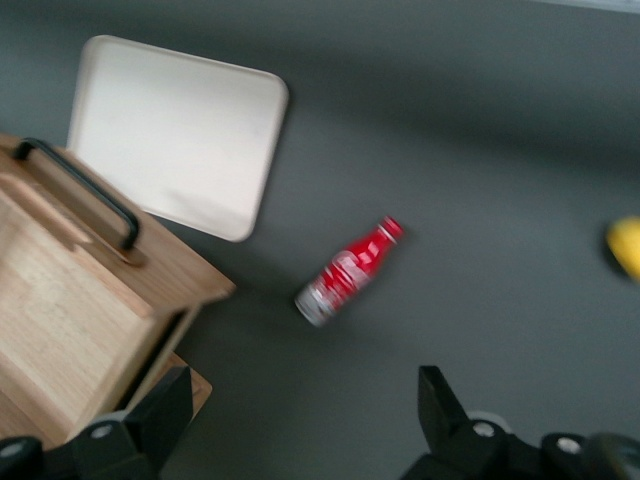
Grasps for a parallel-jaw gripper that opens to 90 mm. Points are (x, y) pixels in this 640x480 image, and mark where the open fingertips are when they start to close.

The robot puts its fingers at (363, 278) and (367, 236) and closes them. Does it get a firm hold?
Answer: No

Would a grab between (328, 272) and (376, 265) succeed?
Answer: No

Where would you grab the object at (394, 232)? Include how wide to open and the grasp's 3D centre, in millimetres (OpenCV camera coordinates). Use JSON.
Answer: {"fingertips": [[335, 251], [369, 286]], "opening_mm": 73, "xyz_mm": [41, 42, 569]}

